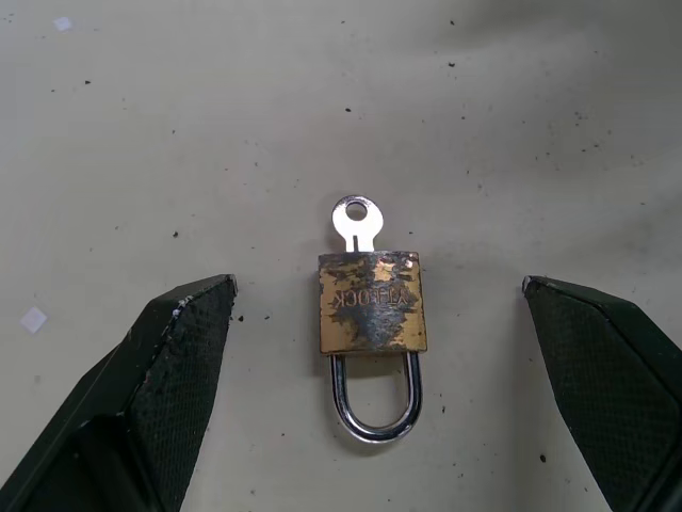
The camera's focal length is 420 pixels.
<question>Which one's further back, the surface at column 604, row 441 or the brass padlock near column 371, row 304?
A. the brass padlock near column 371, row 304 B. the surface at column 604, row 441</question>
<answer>A</answer>
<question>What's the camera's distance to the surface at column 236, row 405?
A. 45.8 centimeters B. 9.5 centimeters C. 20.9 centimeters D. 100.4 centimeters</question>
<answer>B</answer>
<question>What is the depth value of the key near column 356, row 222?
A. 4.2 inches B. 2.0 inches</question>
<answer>A</answer>
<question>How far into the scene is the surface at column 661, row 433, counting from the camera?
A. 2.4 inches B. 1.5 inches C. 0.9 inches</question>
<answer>A</answer>
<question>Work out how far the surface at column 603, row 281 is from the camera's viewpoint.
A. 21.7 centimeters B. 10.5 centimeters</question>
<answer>B</answer>
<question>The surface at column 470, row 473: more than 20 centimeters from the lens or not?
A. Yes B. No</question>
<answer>B</answer>
